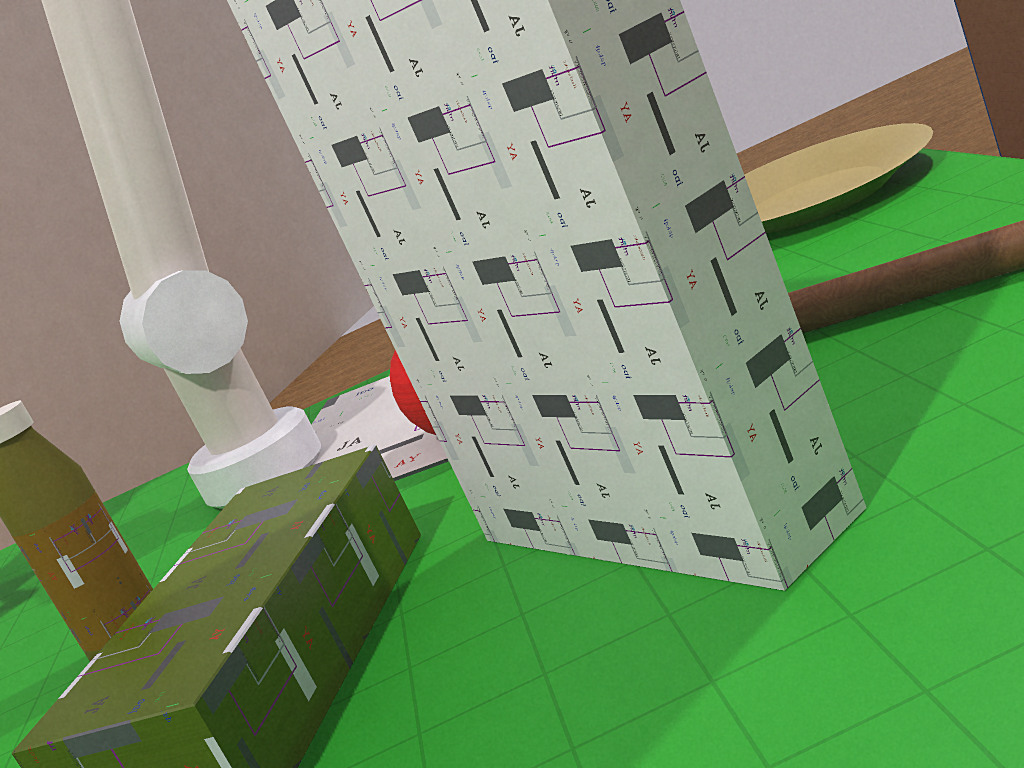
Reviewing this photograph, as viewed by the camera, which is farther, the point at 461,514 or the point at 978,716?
the point at 461,514

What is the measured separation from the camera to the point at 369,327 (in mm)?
5280

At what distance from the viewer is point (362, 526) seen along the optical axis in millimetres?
586

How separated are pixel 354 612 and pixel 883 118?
4.73m

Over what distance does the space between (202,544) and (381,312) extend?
15.2cm

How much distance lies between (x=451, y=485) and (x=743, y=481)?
0.953 ft

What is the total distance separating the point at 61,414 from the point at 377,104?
11.681ft

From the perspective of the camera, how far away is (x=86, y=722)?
45.3 cm

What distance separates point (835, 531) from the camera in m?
0.46

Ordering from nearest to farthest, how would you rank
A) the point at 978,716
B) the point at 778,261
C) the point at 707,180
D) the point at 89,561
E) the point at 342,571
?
the point at 978,716 < the point at 707,180 < the point at 342,571 < the point at 89,561 < the point at 778,261

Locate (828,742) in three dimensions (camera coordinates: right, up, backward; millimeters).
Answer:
(97, -110, -361)

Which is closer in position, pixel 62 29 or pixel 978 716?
pixel 978 716

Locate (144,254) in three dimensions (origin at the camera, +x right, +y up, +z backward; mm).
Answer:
(-246, 87, -789)

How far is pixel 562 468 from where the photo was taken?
0.51 metres

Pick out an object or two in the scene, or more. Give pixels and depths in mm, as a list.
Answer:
- bottle (66, 533): 626 mm

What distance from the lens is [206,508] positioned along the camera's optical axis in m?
0.86

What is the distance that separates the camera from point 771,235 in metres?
0.90

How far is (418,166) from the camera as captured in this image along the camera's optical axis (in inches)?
18.79
